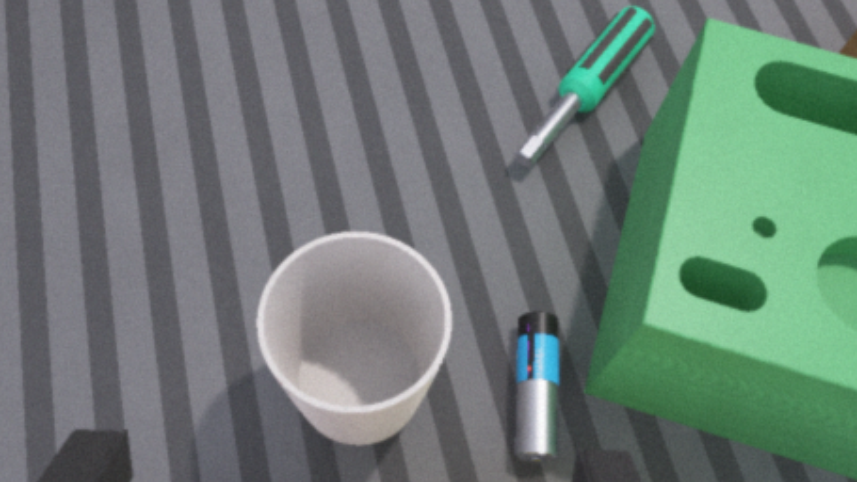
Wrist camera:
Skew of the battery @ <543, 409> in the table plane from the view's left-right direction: 86 degrees
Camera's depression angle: 63 degrees
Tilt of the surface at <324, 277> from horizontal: 86 degrees
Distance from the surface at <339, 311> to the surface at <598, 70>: 0.145 meters
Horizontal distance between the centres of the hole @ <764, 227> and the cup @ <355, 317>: 0.123 meters
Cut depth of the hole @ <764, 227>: 0.006 meters
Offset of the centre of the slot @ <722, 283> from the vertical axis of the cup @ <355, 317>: 0.104 meters
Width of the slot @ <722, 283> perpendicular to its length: 0.013 meters
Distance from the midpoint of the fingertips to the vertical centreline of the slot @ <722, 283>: 0.116 meters
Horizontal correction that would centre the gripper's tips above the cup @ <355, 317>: 0.046 meters
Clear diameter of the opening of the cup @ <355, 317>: 0.051 meters
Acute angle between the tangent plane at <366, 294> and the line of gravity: 5 degrees
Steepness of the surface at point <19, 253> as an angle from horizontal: 0 degrees
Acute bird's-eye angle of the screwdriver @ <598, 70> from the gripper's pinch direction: 55 degrees
